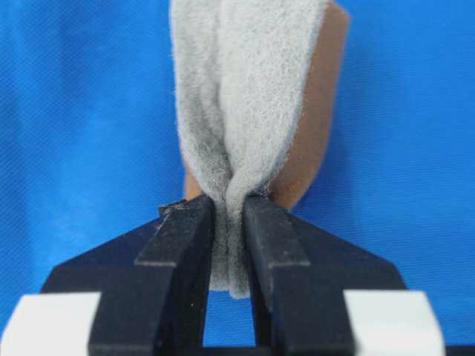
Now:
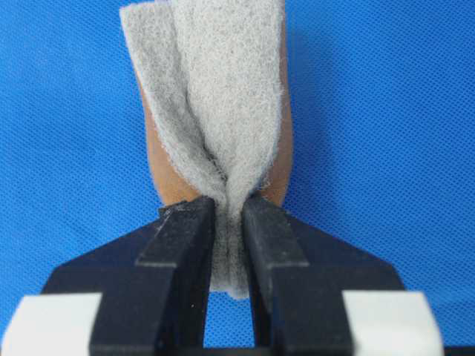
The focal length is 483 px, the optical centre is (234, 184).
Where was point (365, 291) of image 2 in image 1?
on the gripper
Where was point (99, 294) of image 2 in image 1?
on the gripper
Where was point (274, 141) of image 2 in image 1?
moved
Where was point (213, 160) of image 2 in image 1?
moved
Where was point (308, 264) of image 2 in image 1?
on the gripper
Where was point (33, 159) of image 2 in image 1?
hidden
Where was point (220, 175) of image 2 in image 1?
moved
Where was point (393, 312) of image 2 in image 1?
on the gripper
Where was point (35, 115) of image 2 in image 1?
hidden
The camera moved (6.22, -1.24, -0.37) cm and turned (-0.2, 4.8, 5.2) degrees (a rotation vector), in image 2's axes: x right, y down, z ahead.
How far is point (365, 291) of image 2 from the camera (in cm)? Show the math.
Match in image 1: it moves with the camera, so can't triangulate
Depth by eye: about 7.7 cm
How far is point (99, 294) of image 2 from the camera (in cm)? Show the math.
Match in image 1: it moves with the camera, so can't triangulate
Depth by eye: about 7.6 cm
